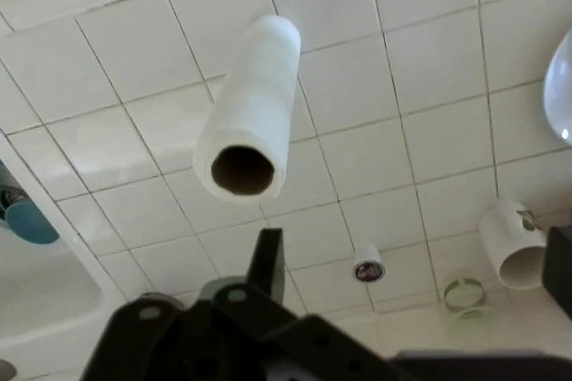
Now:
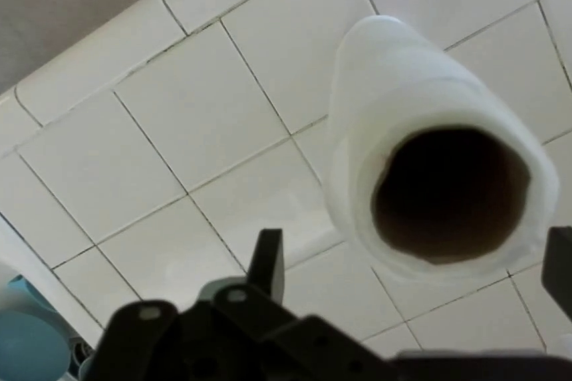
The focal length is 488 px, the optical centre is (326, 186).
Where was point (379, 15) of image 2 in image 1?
[277, 16]
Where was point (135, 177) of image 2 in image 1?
[83, 84]
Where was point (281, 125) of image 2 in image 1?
[198, 71]
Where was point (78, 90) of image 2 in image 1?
[47, 11]
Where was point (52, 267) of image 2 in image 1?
[7, 134]
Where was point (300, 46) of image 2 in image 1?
[220, 22]
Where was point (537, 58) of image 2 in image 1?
[376, 68]
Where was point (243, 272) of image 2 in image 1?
[155, 166]
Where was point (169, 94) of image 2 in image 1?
[119, 31]
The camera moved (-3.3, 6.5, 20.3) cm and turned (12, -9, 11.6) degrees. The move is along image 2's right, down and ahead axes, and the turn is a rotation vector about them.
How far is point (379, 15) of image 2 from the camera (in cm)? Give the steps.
Match in image 1: (277, 16)
Lens distortion: small
With the camera's turn undone = (277, 16) rotated by (-12, 9, -11.6) degrees = (333, 130)
Parallax in y = 130 − 15 = 115 px
Pixels from centre = 130 − 186 = -56 px
Depth = (focal length × move down − pixels from centre × move ahead) ÷ parallax = (488 × 6.5 − (-56) × 20.3) ÷ 115 = (3172 − (-1136.8)) ÷ 115 = 4308.8 ÷ 115 = 37.5 cm
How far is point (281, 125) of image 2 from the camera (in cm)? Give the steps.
Match in image 1: (198, 71)
Lens distortion: small
With the camera's turn undone = (198, 71) rotated by (-12, 9, -11.6) degrees = (270, 196)
Parallax in y = 196 − 125 = 71 px
Pixels from centre = 196 − 186 = 10 px
Depth = (focal length × move down − pixels from centre × move ahead) ÷ parallax = (488 × 6.5 − 10 × 20.3) ÷ 71 = (3172 − 203) ÷ 71 = 2969 ÷ 71 = 41.8 cm
